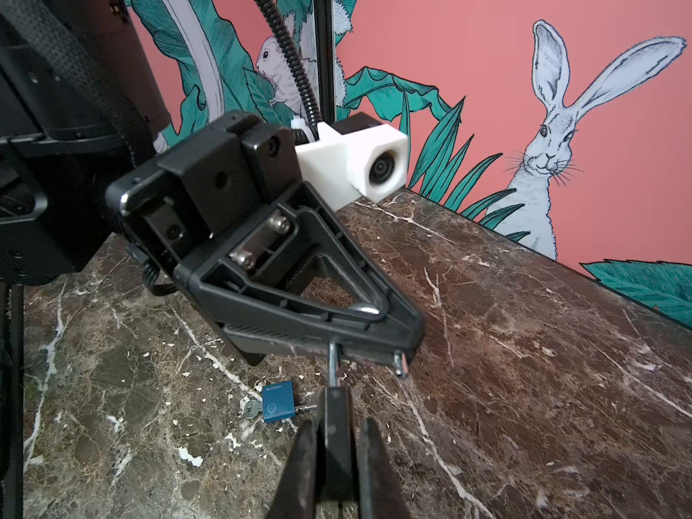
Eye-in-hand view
Tell me how far into the scene the surface at [334, 377] sits, measured from the camera.
1. 0.10 m
2. 0.05 m
1
The surface at [404, 247] or the dark padlock near [335, 405], farther from camera?
1. the surface at [404, 247]
2. the dark padlock near [335, 405]
1
How much distance separates the camera from the surface at [142, 179]?
1. 0.21 m
2. 0.04 m
3. 0.09 m
4. 0.02 m
3
Out of the surface at [641, 490] and the surface at [306, 474], which is closer in?
1. the surface at [306, 474]
2. the surface at [641, 490]
1
The surface at [256, 203] is how far from the camera?
1. 0.03 m
2. 0.27 m
3. 0.12 m
4. 0.06 m
3
What distance is the surface at [594, 439] from the camera at?
1. 0.30 m
2. 1.11 m
3. 0.58 m
4. 2.12 m
1
